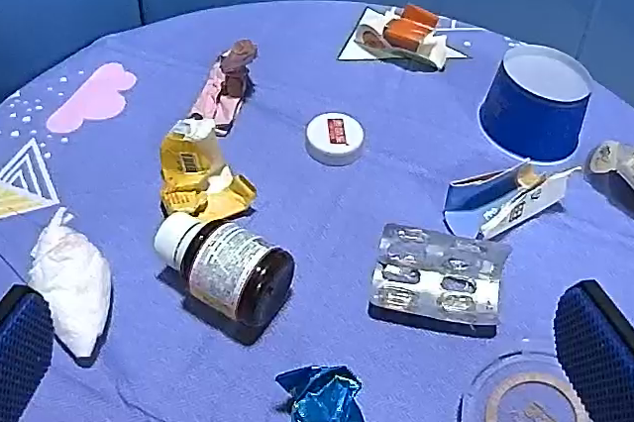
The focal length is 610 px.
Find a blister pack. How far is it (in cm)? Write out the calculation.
Location: (438, 292)
Endpoints: (429, 319), (448, 234)
Size in the image = sqrt((448 - 429)**2 + (319 - 234)**2) = 87 px
True size ~ 4.8 cm
Distance from the camera = focal length * true size / size in the image = 610 * 4.8 / 87 = 33.7 cm
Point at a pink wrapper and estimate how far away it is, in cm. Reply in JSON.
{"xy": [228, 84], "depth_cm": 45.1}
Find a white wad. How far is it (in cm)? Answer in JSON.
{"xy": [73, 283], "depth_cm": 29.2}
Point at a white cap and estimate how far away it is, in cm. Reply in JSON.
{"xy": [333, 140], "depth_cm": 40.5}
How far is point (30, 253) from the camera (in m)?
0.33
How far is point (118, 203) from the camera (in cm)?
36.7
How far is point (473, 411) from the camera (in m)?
0.28
